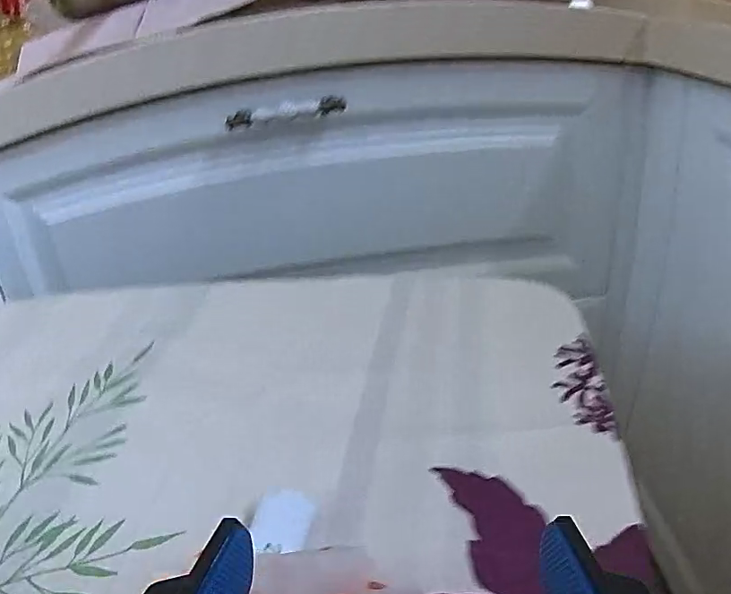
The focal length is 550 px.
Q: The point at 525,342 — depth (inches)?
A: Depth: 10.8 in.
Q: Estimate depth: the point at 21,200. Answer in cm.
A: Roughly 54.3 cm.
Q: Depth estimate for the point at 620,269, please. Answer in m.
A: It's 0.694 m away.
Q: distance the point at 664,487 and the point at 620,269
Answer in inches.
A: I'd say 12.1 in.
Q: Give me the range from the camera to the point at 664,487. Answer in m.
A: Around 0.647 m.
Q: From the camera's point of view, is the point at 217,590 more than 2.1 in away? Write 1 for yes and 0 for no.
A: 1
